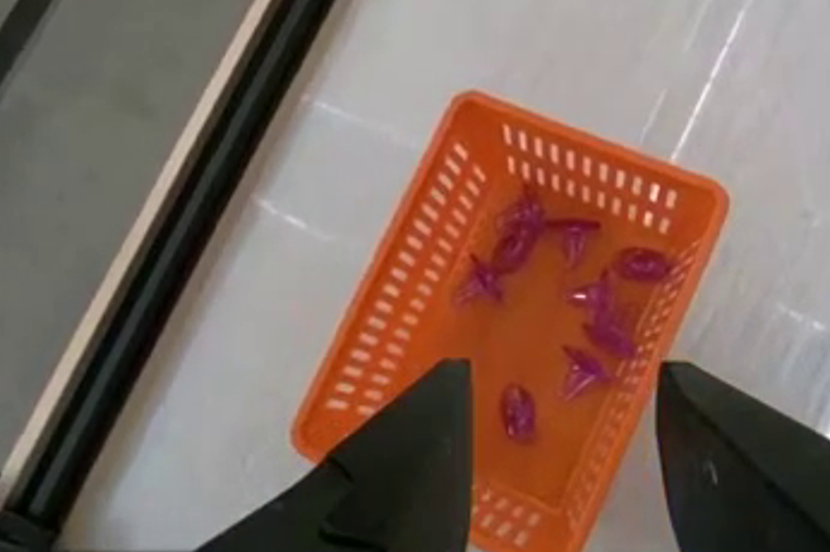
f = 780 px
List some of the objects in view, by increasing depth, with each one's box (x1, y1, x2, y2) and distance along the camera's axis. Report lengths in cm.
- purple wrapped candy: [564, 346, 612, 401]; 32.5 cm
- purple wrapped candy: [583, 317, 638, 360]; 32.7 cm
- purple wrapped candy: [499, 384, 535, 442]; 32.9 cm
- purple wrapped candy: [617, 247, 672, 283]; 33.2 cm
- purple wrapped candy: [566, 269, 614, 317]; 33.2 cm
- purple wrapped candy: [545, 218, 600, 269]; 34.0 cm
- purple wrapped candy: [453, 254, 504, 305]; 34.3 cm
- purple wrapped candy: [489, 223, 540, 274]; 34.3 cm
- purple wrapped candy: [499, 185, 545, 230]; 34.6 cm

